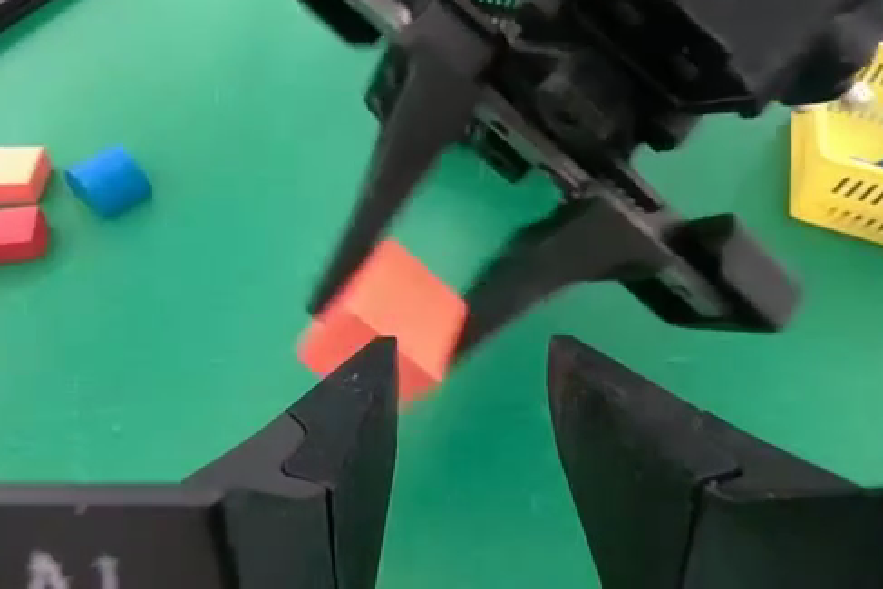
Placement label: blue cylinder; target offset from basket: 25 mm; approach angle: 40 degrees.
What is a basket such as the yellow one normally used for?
Holding or carrying items
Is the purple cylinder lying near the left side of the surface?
The cylinder is blue, not purple.
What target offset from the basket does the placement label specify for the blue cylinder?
25 mm
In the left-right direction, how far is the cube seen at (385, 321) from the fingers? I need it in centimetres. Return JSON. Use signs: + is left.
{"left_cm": 1.8}
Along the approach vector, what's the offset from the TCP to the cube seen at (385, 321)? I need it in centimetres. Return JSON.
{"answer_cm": 3.5}
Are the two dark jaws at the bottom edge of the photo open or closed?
Open
